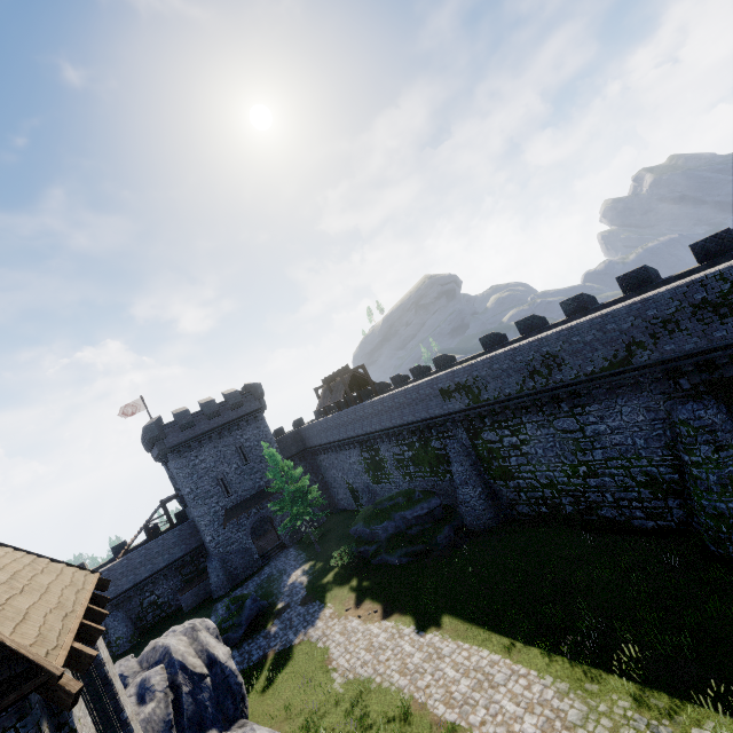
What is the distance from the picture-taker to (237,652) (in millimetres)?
22344

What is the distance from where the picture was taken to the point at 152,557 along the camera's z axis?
34.5 meters

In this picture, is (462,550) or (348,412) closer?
(462,550)

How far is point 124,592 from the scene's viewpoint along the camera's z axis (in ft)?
108

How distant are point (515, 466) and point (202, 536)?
3052cm

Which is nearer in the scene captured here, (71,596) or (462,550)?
(71,596)

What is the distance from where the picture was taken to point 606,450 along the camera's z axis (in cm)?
1773

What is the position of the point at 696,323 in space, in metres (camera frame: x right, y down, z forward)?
(11.97, -1.56, 13.27)

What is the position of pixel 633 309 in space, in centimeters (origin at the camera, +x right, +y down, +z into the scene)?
(1064, -226, 1458)

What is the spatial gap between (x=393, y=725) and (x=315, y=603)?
13.2 metres

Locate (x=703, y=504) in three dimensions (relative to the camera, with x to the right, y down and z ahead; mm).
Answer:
(12884, 5272, 14000)

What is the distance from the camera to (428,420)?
85.7 feet

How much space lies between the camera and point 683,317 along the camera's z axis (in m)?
13.5

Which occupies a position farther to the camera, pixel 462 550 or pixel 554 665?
pixel 462 550

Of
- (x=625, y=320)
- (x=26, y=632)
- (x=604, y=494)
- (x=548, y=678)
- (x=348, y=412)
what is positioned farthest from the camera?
(x=348, y=412)

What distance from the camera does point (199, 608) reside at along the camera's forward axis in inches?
1277

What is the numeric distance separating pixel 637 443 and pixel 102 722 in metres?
20.4

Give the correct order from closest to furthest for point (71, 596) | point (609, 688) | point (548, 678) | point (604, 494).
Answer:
point (71, 596)
point (609, 688)
point (548, 678)
point (604, 494)

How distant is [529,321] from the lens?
22438mm

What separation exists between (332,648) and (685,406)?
19969 mm

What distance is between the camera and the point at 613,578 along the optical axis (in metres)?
15.2

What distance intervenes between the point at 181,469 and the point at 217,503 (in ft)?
15.6

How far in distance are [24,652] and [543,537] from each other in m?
21.5
